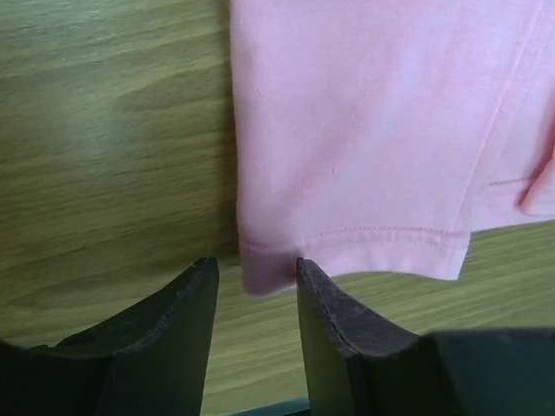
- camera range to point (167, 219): 14.4 centimeters
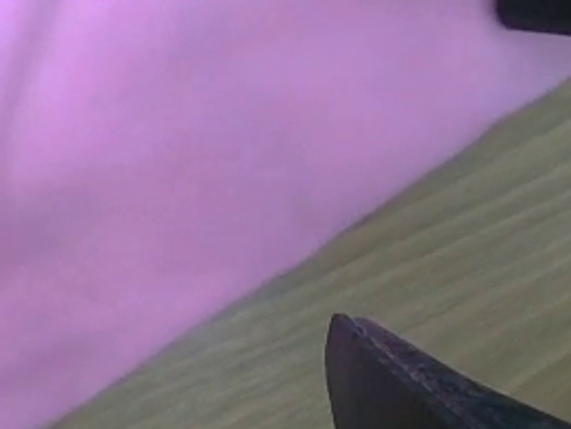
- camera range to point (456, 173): 27.1 centimeters
